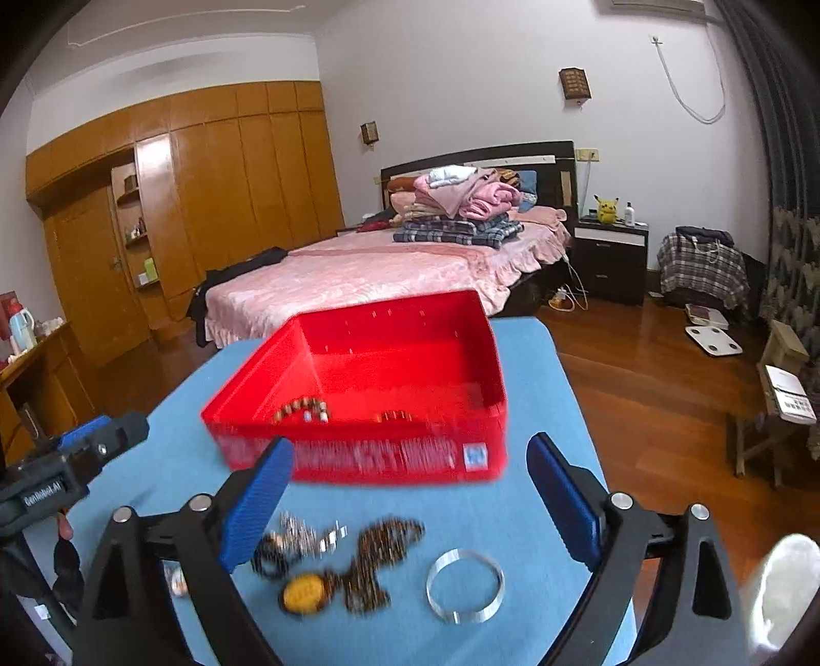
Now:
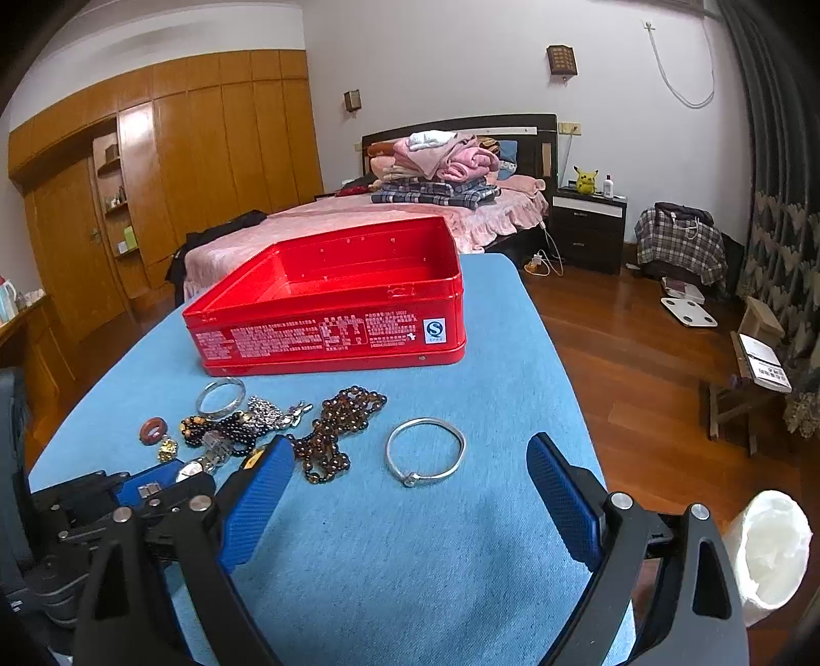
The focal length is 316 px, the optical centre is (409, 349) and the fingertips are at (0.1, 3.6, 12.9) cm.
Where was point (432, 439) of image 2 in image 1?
[471, 574]
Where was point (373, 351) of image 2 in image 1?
[409, 473]
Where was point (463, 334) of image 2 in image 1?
[503, 456]
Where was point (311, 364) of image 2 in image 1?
[344, 479]
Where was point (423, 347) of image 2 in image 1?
[462, 470]
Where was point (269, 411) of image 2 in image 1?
[303, 535]
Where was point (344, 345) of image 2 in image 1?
[379, 468]
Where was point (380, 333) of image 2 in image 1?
[416, 458]
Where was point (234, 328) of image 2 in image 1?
[258, 438]
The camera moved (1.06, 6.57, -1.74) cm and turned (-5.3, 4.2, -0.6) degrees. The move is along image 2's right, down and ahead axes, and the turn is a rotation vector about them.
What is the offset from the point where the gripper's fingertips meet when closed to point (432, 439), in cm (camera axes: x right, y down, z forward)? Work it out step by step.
Match in image 1: (471, 574)
Lens distortion: too large to triangulate
Depth by eye ≈ 18.0 cm
Right of the camera ≈ 1.4 cm
Down from the camera ≈ 5.3 cm
From the fingertips = (right, down, depth) - fingertips = (1.4, 5.3, 18.0) - (0.1, 3.6, 12.9) = (1.3, 1.7, 5.1) cm
If I closed now, would that point be between the fingertips? no
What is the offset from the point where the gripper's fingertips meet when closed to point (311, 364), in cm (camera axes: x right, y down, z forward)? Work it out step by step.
Match in image 1: (344, 479)
Lens distortion: too large to triangulate
Depth by eye ≈ 24.2 cm
Right of the camera ≈ -7.8 cm
Down from the camera ≈ 1.2 cm
From the fingertips = (right, down, depth) - fingertips = (-7.8, 1.2, 24.2) - (0.1, 3.6, 12.9) = (-7.9, -2.4, 11.3) cm
If I closed now, would that point be between the fingertips? no
